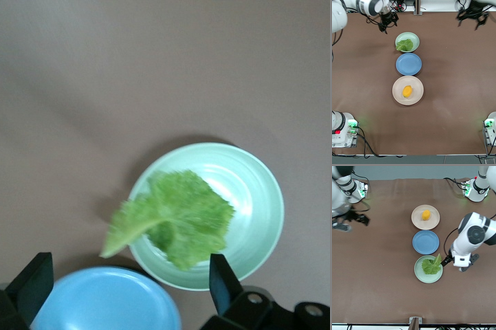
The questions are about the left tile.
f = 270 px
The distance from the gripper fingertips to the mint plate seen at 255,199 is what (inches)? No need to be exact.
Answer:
9 in
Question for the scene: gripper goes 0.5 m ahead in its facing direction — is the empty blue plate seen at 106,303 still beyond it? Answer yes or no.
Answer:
no
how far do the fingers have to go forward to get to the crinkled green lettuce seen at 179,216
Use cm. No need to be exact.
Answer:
17 cm
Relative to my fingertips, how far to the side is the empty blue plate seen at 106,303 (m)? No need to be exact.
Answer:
0.05 m to the left
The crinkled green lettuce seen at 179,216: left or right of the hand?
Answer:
right
